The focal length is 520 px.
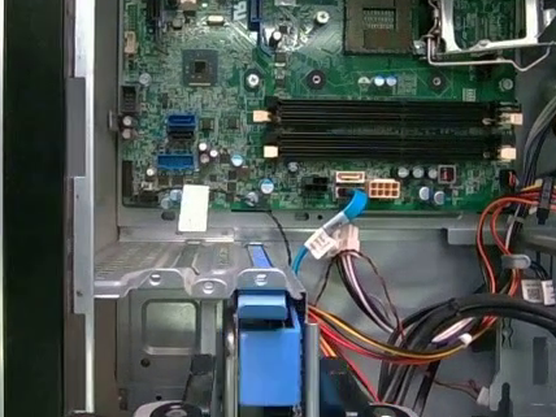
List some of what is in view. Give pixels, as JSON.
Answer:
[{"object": "loose coloured cables", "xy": [400, 334]}]

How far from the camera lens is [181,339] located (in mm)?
333

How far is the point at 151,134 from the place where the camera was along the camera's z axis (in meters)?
0.307

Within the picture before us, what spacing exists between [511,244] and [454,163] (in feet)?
0.192

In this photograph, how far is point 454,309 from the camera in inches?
11.39

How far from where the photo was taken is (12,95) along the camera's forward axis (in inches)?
5.93

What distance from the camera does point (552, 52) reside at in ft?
1.007

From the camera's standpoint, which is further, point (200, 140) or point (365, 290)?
point (365, 290)

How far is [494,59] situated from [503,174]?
7.1cm

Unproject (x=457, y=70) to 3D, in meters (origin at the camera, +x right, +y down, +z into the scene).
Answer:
(0.111, -0.086, 0.325)

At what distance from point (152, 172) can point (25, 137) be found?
14.7cm

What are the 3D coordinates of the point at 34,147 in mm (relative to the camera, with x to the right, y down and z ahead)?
(-76, -19, 153)

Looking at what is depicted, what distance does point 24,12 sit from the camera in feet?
0.490

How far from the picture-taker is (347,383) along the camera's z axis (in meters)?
0.136

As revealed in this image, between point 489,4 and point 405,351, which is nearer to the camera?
point 405,351

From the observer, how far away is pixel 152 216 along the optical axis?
31.6 cm

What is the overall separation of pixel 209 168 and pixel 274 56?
0.079 meters

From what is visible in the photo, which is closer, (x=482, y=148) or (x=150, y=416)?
(x=150, y=416)
